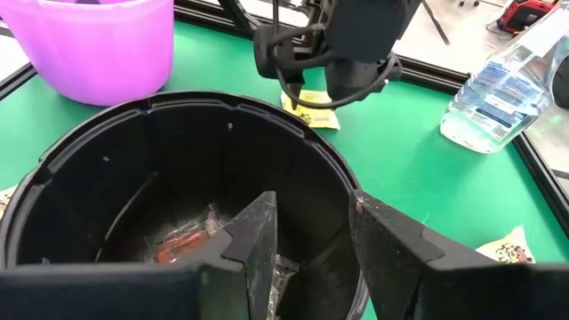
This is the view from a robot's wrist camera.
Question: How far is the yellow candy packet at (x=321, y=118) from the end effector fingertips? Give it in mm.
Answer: 321 mm

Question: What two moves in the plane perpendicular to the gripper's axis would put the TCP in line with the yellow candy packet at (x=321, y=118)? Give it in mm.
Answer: Right: 42 mm, then down: 38 mm

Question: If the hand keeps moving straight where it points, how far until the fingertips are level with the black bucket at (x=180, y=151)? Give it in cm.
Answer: 10.4 cm

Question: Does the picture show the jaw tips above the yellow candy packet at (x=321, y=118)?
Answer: No

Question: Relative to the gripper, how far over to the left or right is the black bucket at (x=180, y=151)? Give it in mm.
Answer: Left: 86 mm

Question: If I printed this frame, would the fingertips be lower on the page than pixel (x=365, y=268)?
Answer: No

